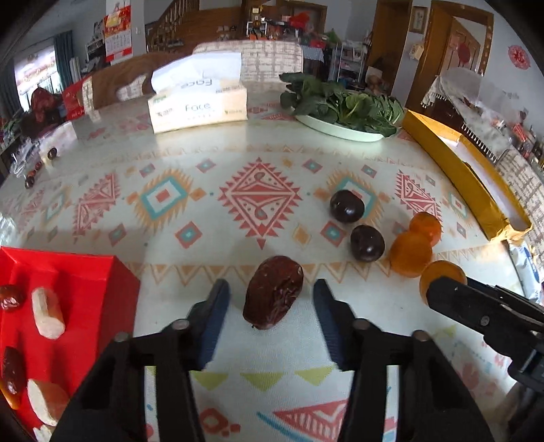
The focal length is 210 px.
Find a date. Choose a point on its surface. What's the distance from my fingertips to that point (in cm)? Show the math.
Where the fingertips would meet: pixel (270, 283), depth ≈ 13.1 cm
Date: pixel (274, 292), depth ≈ 10.5 cm
Forward = object depth − fingertip depth = 10.5 − 13.1 = -2.6 cm
Right of the fingertips ≈ 0.2 cm
Down from the fingertips ≈ -0.2 cm
Distance = √(forward² + right² + down²) = √((-2.6)² + 0.2² + (-0.2)²) = 2.6 cm
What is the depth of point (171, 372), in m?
0.049
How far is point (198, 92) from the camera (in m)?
0.222
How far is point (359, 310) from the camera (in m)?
0.124
